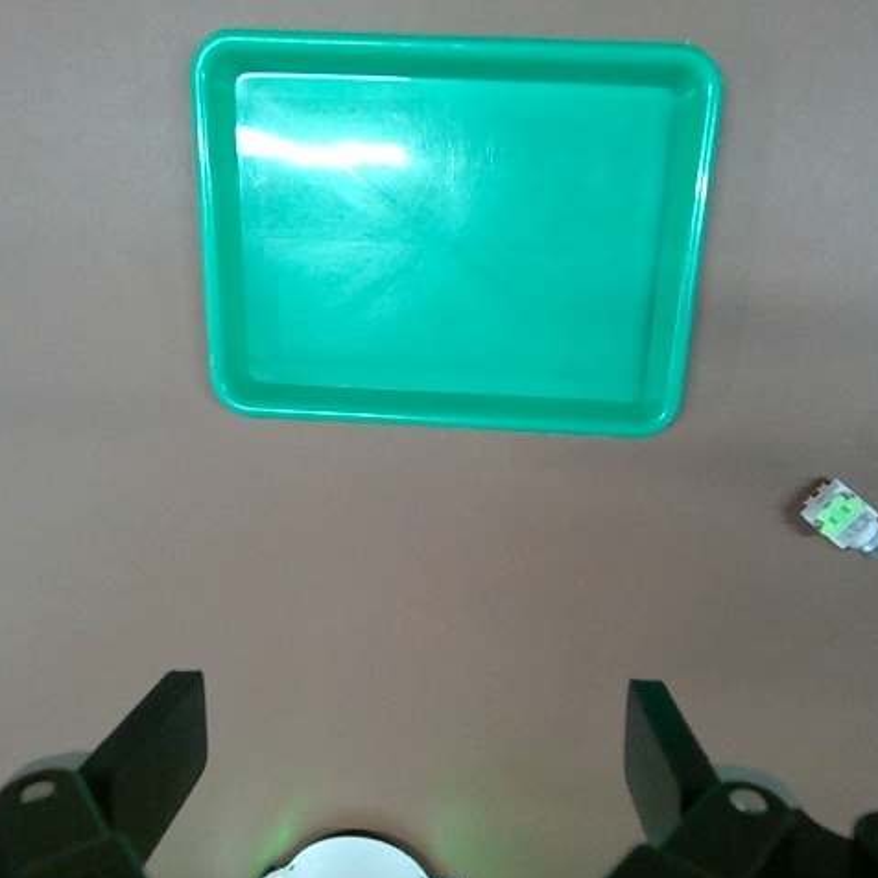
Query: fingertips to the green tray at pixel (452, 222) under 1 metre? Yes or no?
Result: yes
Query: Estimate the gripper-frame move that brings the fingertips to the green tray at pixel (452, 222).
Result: right by 4 mm; up by 190 mm; forward by 348 mm
